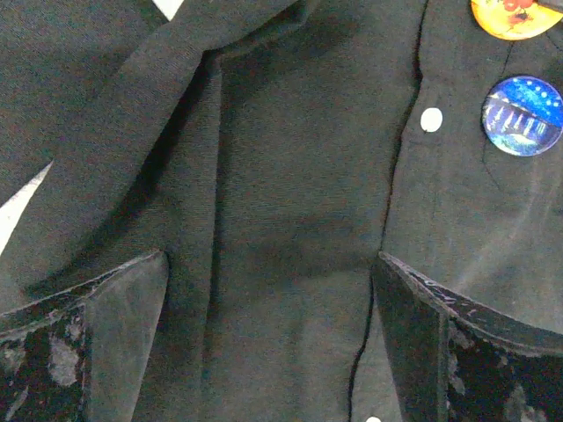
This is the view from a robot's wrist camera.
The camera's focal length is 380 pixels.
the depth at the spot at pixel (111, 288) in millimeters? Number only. 101
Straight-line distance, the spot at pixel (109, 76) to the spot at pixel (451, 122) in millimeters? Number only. 158
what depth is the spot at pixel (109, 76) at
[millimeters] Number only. 133
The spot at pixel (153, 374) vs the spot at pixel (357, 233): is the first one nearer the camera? yes
